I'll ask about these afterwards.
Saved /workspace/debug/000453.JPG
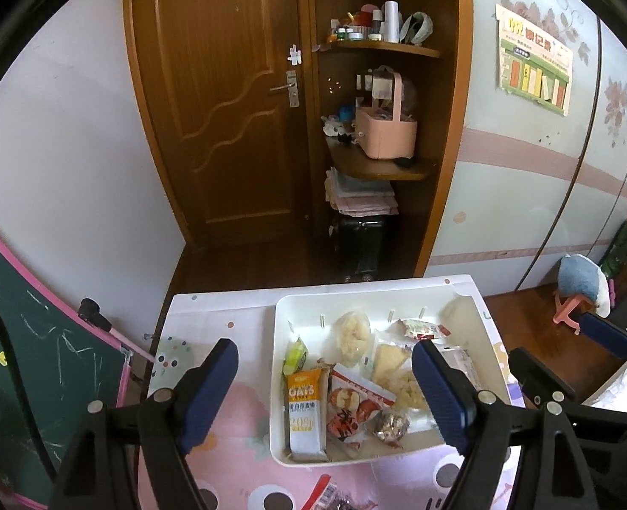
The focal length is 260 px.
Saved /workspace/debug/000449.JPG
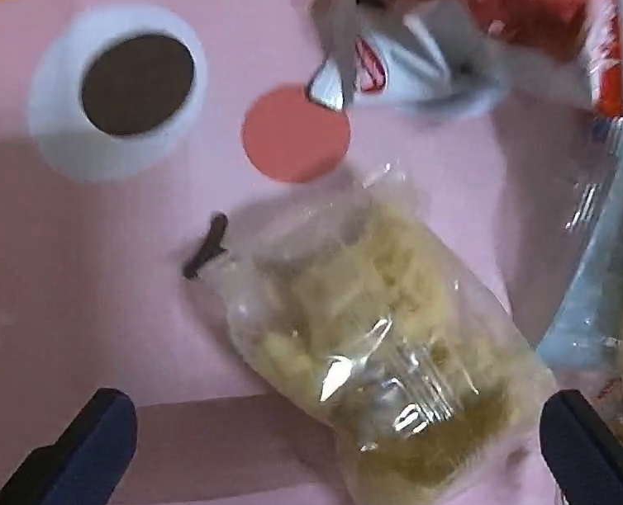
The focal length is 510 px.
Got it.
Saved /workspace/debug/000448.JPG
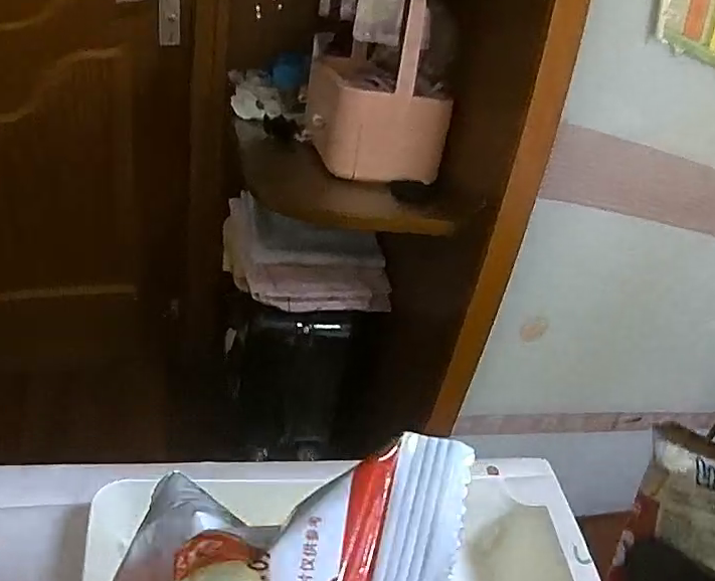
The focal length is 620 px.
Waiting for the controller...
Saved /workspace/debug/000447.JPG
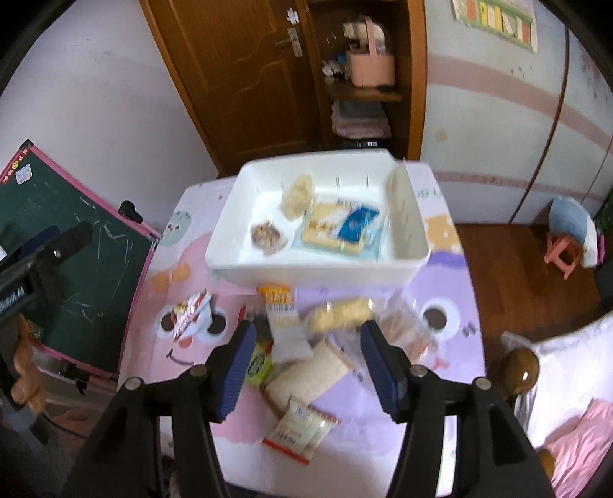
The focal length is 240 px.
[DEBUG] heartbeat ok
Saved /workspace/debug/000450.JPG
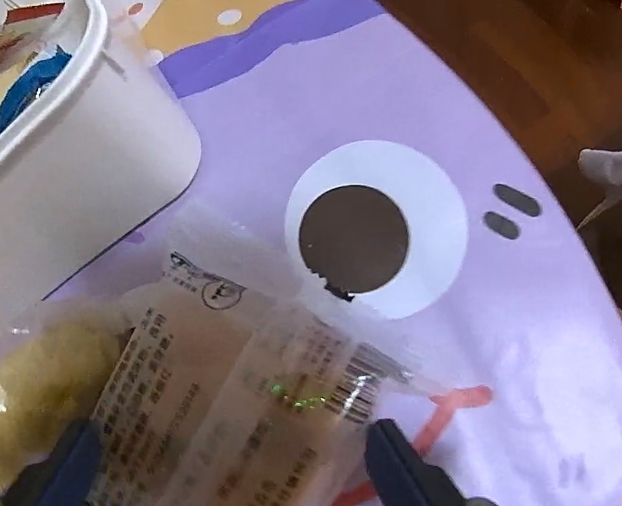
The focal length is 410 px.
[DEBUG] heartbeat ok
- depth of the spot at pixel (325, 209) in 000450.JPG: 15.1 centimetres
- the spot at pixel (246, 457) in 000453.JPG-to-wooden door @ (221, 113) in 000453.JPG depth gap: 82.4 centimetres
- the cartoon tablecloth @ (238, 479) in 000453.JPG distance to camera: 25.7 centimetres
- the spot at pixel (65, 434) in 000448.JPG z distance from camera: 128.2 centimetres
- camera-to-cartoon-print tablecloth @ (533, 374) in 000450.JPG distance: 12.6 centimetres
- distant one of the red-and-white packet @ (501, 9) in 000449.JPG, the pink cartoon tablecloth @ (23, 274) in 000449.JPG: the pink cartoon tablecloth
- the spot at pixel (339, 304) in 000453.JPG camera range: 40.7 centimetres
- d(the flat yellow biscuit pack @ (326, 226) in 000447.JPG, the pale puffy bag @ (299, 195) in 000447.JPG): 8.6 centimetres
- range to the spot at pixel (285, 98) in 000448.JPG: 114.3 centimetres
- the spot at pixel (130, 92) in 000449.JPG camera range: 14.7 centimetres
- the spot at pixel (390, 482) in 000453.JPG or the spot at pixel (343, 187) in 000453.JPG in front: the spot at pixel (390, 482) in 000453.JPG
